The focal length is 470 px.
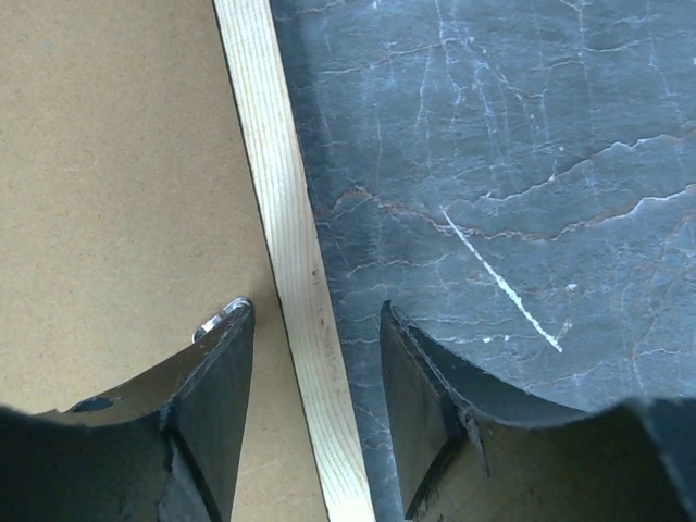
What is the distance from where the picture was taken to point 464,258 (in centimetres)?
16.6

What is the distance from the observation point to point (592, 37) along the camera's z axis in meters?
0.158

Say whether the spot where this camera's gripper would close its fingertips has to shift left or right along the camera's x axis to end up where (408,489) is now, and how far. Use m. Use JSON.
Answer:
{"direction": "right", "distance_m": 0.023}

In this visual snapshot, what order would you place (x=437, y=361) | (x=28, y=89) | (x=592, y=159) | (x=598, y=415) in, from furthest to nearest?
(x=592, y=159) → (x=28, y=89) → (x=437, y=361) → (x=598, y=415)

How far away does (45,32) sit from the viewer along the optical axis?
0.142m

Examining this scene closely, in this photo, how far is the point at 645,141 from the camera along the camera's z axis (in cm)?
16.5

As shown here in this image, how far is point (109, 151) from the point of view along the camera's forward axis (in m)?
0.149

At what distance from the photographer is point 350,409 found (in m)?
0.160

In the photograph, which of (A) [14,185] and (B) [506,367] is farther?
(B) [506,367]

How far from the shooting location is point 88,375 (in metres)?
0.158

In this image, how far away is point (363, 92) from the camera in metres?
0.155

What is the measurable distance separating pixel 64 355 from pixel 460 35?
0.171 metres

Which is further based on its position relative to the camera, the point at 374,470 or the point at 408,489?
the point at 374,470

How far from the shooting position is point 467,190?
0.162m

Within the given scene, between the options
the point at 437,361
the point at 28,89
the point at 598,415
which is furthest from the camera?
the point at 28,89

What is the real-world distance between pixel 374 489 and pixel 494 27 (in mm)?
168

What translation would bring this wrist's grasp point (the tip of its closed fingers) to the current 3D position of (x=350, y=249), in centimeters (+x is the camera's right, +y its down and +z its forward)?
(1.1, -2.1, 1.3)

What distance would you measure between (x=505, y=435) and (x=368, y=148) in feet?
0.402

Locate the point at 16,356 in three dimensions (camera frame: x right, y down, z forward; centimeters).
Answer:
(-11.4, 3.3, 15.5)

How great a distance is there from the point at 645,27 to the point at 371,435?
6.57 inches

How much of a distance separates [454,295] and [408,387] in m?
0.074

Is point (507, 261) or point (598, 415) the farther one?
point (507, 261)

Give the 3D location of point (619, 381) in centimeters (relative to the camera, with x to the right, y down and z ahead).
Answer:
(10.0, 4.4, 17.8)

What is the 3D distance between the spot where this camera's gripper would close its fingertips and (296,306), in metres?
0.008

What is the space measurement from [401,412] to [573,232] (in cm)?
10.0

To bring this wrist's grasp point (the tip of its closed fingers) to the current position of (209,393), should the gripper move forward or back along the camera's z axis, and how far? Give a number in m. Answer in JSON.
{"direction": "back", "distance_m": 0.062}

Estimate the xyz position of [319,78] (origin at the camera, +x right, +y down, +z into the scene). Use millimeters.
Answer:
(-10, -59, 153)
